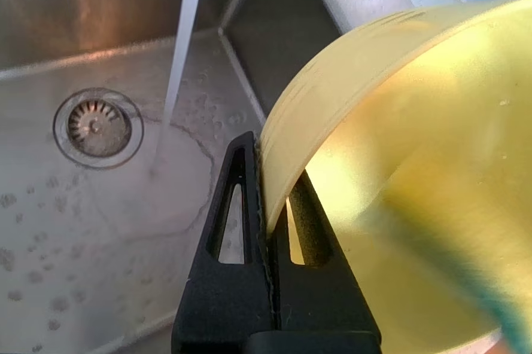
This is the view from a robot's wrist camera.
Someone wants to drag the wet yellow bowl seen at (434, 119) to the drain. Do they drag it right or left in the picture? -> left
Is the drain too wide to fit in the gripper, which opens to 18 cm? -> no
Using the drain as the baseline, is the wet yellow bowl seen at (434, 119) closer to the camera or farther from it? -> closer
